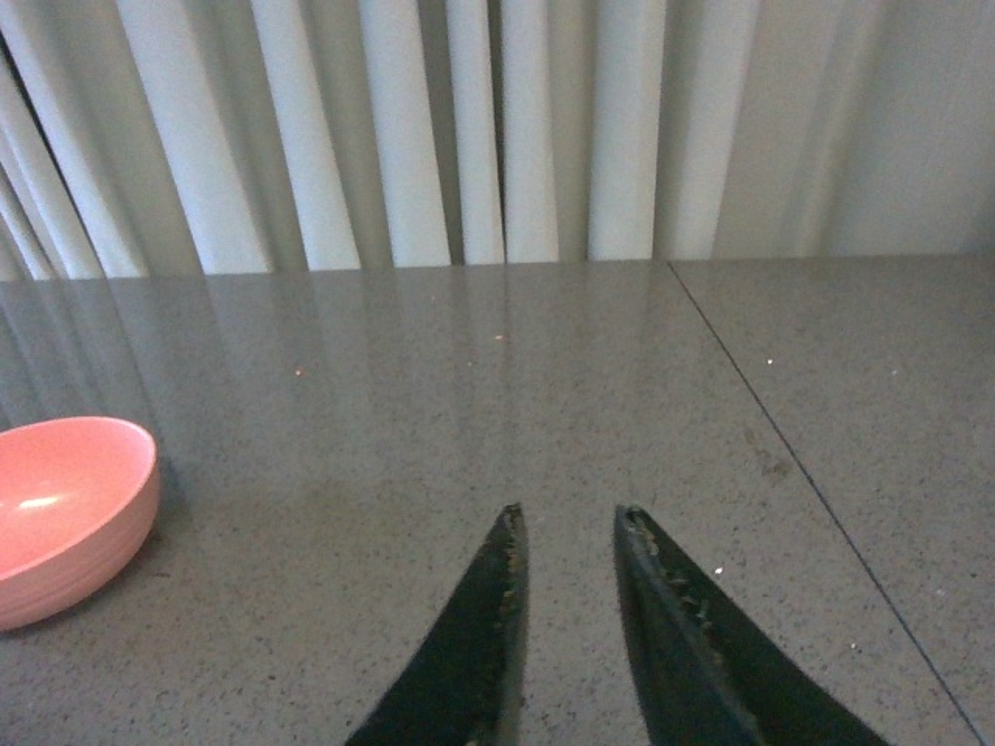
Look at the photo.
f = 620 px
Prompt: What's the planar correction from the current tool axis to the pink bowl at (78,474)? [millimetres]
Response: left: 265, down: 168

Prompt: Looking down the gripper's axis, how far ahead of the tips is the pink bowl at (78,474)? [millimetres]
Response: 219

